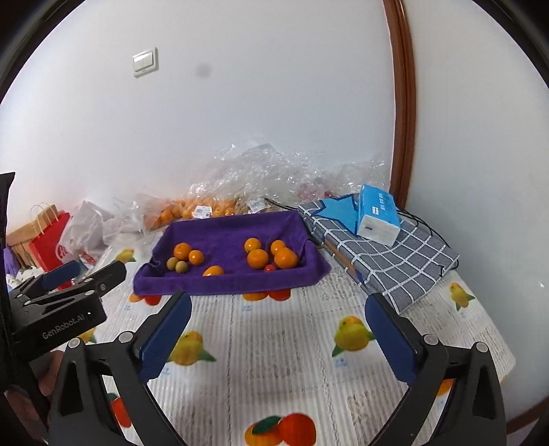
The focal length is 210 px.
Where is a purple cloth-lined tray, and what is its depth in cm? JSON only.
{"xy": [220, 239], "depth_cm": 49.0}
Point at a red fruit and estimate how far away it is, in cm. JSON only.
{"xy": [283, 294], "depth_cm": 35.3}
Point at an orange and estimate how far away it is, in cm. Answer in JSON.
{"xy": [258, 257], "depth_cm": 39.1}
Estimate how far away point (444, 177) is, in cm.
45.4
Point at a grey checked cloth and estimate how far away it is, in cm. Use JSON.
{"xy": [401, 271], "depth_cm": 34.0}
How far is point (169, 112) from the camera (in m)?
0.502
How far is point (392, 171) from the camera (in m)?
0.656
